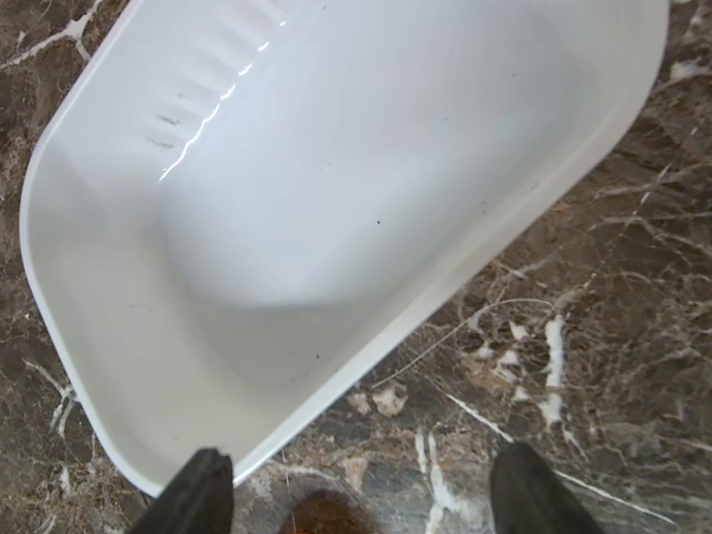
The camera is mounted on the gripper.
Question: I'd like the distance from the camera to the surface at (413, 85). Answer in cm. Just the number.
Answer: 20.1

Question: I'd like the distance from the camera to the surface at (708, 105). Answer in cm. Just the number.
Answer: 15.7

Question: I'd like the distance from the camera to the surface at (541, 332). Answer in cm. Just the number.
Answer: 18.5

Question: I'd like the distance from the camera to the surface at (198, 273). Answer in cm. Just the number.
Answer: 25.6

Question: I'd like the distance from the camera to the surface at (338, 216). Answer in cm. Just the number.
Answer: 21.8

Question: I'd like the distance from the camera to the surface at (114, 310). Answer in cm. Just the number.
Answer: 22.5

